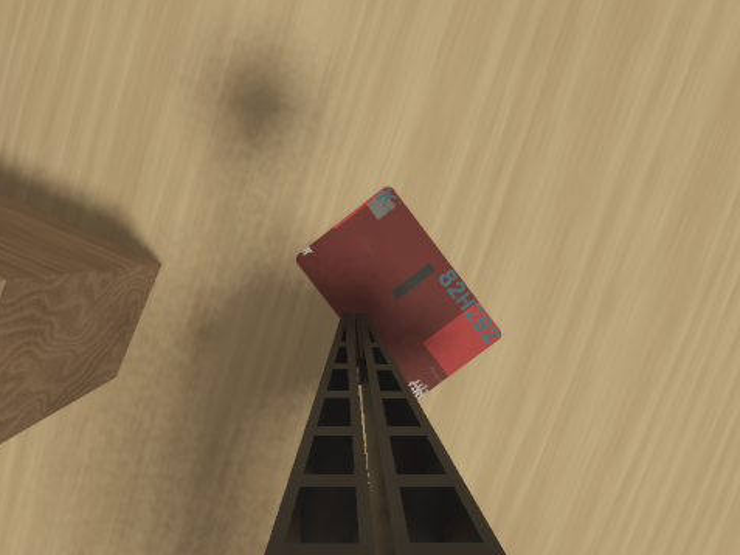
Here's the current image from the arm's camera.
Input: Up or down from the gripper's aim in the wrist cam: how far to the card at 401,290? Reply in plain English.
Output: The up/down move of the end effector in its own frame that lines it up with the card at 401,290 is 1.1cm up.
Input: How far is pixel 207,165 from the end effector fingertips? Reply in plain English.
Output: Pixel 207,165 is located 9.6cm from the end effector's fingertips.
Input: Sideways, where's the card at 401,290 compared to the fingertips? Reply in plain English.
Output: In the left-right direction, the card at 401,290 is displaced from the claw by 2.1cm to the right.
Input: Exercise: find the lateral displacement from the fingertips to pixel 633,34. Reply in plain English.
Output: The horizontal offset in the image from the tool tip to pixel 633,34 is 12.0cm to the right.
